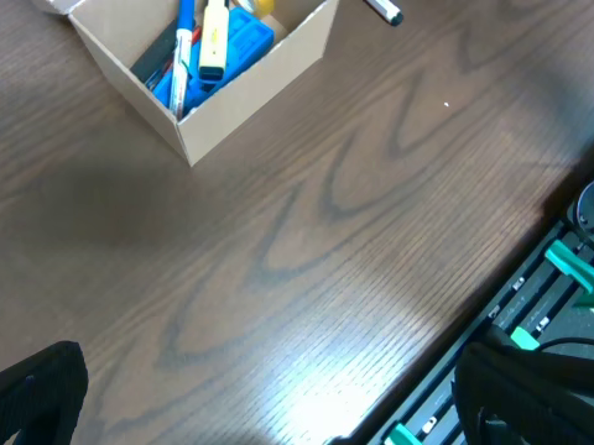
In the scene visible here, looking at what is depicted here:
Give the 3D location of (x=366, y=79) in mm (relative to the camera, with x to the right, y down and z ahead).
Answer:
(76, -157, 447)

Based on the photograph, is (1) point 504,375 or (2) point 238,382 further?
(2) point 238,382

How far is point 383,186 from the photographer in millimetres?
421

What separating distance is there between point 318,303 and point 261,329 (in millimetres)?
59

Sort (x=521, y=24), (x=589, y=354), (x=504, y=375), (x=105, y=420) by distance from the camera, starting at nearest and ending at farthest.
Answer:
1. (x=504, y=375)
2. (x=105, y=420)
3. (x=589, y=354)
4. (x=521, y=24)

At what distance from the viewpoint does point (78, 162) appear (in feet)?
1.27

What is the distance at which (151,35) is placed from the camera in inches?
16.10

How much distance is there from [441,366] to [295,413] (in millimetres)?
138

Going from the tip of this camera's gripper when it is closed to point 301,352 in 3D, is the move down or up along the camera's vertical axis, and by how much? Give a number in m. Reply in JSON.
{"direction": "down", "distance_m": 0.087}

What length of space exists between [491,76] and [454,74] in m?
0.04

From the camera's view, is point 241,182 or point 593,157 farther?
point 593,157

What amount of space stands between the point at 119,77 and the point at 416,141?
0.30 metres

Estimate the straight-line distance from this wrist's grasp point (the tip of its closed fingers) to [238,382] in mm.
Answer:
292

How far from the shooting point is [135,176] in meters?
0.39

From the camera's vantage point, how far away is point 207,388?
356mm

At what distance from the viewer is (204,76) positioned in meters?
0.38

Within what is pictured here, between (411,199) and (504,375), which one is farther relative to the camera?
(411,199)

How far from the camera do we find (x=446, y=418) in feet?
1.18

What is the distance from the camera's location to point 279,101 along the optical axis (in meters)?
0.43

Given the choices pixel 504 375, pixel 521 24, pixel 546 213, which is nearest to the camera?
pixel 504 375

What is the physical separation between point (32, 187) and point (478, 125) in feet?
1.53

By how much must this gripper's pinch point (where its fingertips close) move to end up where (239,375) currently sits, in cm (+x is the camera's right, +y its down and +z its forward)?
(-4.5, 10.5, 26.7)

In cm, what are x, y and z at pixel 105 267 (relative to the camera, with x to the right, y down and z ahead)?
(-18.1, 4.3, 36.8)

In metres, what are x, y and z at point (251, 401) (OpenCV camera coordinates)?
(-0.041, 0.161, 0.359)

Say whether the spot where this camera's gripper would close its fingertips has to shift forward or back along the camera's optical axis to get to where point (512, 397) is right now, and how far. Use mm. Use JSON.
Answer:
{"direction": "back", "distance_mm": 18}

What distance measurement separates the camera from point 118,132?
39.8 centimetres
